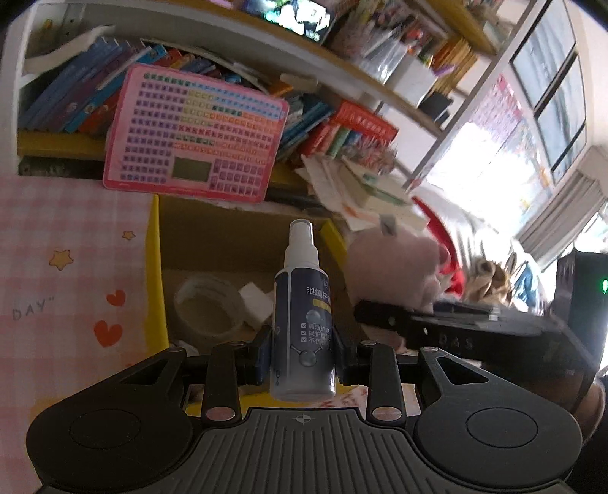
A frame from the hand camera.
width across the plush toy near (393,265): 68 millimetres.
